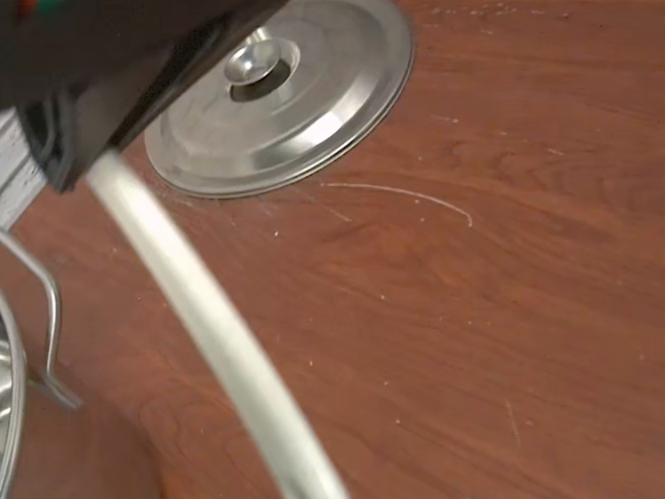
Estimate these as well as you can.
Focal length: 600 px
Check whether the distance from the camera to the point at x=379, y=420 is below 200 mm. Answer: No.
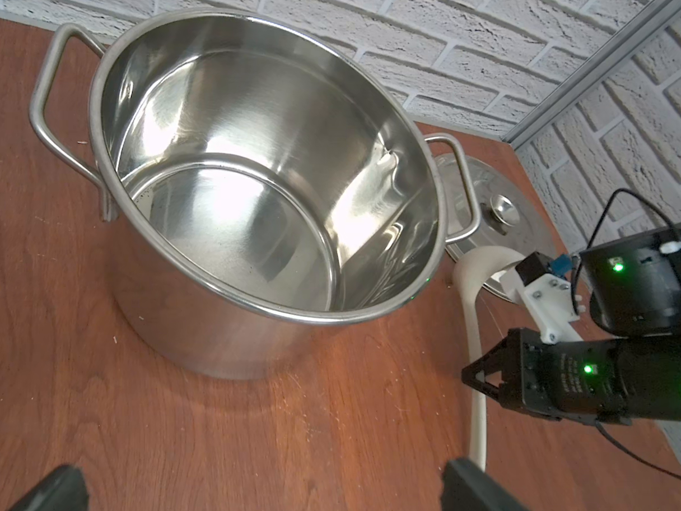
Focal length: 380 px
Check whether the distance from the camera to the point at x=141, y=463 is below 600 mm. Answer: Yes.
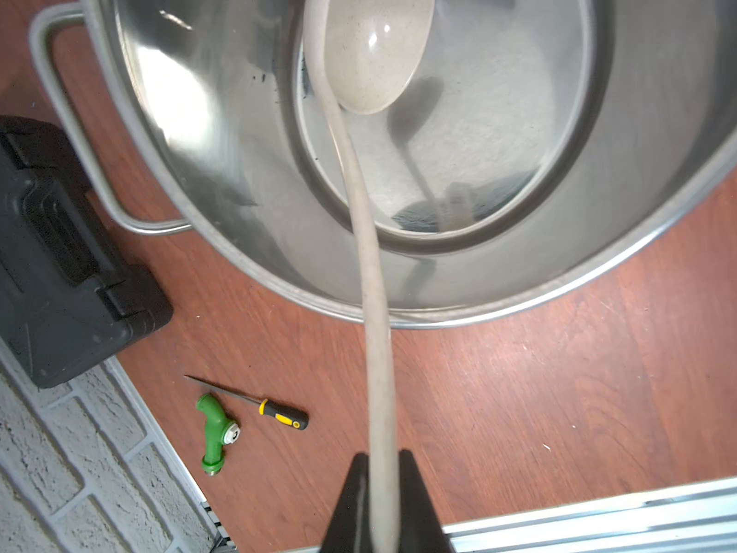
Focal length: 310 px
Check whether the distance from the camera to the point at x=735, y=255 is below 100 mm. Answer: No.
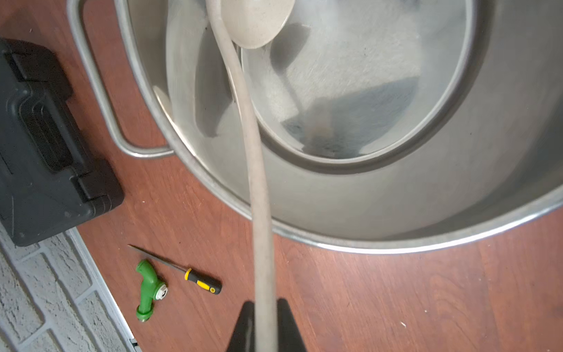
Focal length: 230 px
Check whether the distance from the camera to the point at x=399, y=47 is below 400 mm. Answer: Yes.
